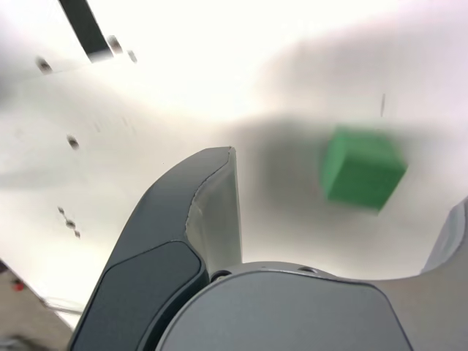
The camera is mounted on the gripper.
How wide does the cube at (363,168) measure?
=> about 5.5 centimetres
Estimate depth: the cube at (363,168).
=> about 18.3 centimetres
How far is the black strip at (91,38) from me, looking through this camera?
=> about 19.8 centimetres
